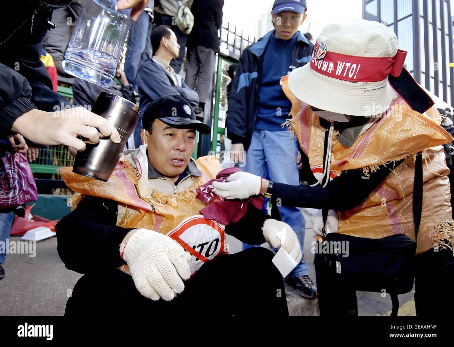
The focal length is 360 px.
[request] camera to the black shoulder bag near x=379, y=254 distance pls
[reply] 96 cm.
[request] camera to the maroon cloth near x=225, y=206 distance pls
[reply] 104 cm.
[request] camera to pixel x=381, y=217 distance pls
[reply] 110 cm.
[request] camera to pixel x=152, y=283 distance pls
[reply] 78 cm.
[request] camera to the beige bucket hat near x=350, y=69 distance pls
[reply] 95 cm.
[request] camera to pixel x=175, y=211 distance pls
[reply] 104 cm.
